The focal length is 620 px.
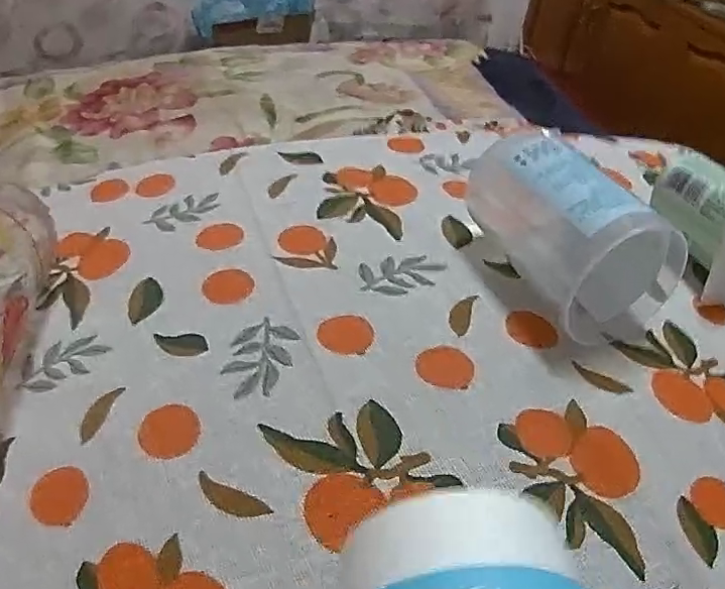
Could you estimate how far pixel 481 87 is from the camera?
124.1 cm

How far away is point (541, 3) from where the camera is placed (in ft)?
6.858

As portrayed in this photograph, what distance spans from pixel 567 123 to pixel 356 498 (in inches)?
43.09

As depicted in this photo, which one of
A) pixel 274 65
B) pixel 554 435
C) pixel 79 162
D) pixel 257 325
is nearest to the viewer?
pixel 554 435

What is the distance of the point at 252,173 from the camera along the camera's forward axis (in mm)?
316

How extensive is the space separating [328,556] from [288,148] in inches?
9.34

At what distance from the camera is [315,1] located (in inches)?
72.53

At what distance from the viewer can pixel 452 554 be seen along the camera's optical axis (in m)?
0.106

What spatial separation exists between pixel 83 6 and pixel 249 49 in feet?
2.793

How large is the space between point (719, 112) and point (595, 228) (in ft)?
4.869

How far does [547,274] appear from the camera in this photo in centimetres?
22.0

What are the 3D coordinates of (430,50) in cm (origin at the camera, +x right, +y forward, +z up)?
(13.4, 141.0, 59.1)

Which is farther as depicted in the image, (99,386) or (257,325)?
(257,325)

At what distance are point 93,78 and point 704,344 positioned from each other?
1.303 meters

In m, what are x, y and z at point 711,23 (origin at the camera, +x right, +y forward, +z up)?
(0.844, 1.346, 0.776)

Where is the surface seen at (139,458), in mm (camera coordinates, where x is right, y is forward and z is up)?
(-71, 182, -47)

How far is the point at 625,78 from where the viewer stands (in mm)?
1699

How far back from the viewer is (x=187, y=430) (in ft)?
0.628

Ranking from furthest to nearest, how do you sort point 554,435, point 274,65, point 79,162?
1. point 274,65
2. point 79,162
3. point 554,435

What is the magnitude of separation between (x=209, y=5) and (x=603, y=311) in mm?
1924

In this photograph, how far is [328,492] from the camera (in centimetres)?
17.6

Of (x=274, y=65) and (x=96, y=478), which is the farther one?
(x=274, y=65)

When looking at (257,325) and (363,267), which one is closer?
(257,325)
